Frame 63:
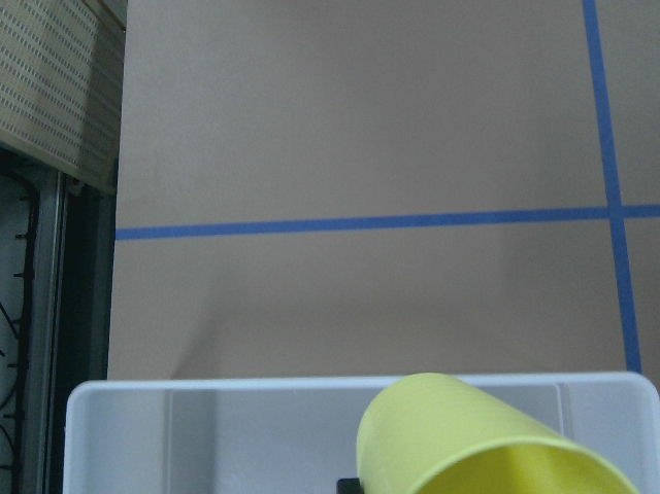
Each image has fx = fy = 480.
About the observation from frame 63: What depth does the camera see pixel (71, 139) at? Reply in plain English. The image puts pixel (71, 139) at a depth of 1095mm.
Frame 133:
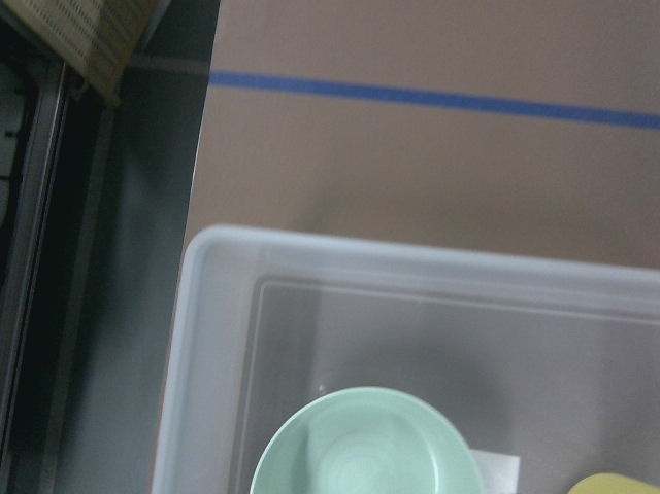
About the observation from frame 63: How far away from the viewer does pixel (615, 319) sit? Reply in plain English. The distance between the lens and pixel (615, 319) is 344mm.
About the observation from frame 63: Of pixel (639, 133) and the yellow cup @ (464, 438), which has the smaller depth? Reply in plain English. From the camera's viewpoint, the closer of pixel (639, 133) and the yellow cup @ (464, 438) is the yellow cup @ (464, 438).
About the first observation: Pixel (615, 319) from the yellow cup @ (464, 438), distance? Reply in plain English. The real-world distance between pixel (615, 319) and the yellow cup @ (464, 438) is approximately 266mm.
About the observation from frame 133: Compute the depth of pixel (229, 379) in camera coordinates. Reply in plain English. Pixel (229, 379) appears at a camera distance of 290mm.
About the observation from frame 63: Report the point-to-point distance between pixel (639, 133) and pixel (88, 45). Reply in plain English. The distance separating pixel (639, 133) and pixel (88, 45) is roughly 1114mm.
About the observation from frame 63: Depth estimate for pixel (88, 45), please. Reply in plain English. Pixel (88, 45) has a depth from the camera of 1072mm.
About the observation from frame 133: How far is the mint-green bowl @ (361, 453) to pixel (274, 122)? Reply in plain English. A string stretched from the mint-green bowl @ (361, 453) to pixel (274, 122) would measure 213mm.
